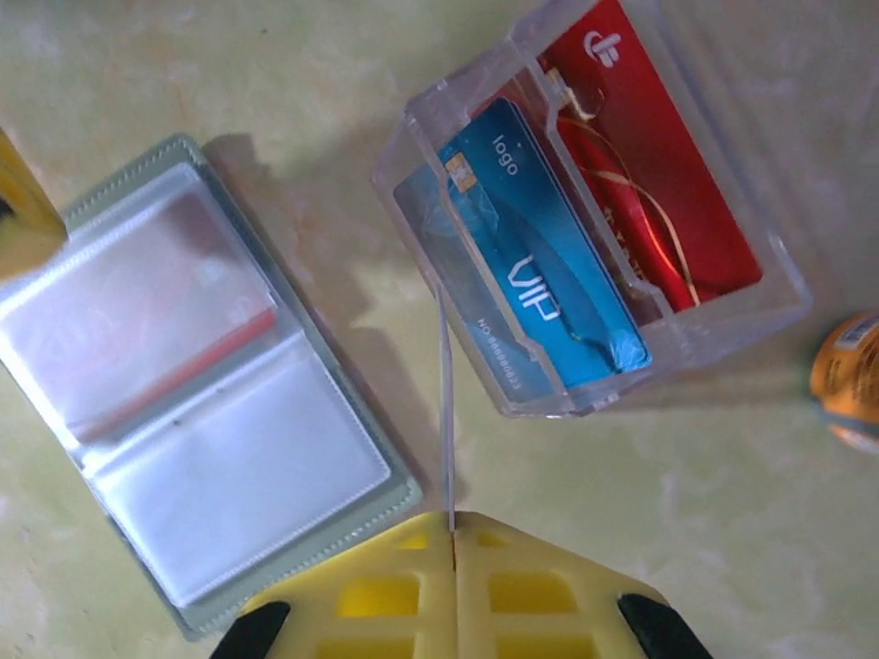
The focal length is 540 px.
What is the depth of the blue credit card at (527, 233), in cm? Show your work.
Physical size ≈ 8.6 cm
Opposite edges: (469, 125), (605, 376)
Apparent size = √((605 − 469)² + (376 − 125)²) = 285 px
Depth = focal length × physical size / apparent size = 540 × 8.6 / 285 = 16.3 cm
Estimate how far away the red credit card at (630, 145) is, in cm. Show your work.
Physical size ≈ 8.4 cm
Opposite edges: (569, 29), (712, 298)
Apparent size = √((712 − 569)² + (298 − 29)²) = 305 px
Depth = focal length × physical size / apparent size = 540 × 8.4 / 305 = 14.9 cm
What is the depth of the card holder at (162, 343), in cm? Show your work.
Physical size ≈ 10.2 cm
Opposite edges: (77, 465), (306, 311)
Apparent size = √((306 − 77)² + (465 − 311)²) = 276 px
Depth = focal length × physical size / apparent size = 540 × 10.2 / 276 = 20.0 cm
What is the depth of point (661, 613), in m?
0.06
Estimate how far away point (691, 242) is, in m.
0.15
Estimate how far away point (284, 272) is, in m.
0.20
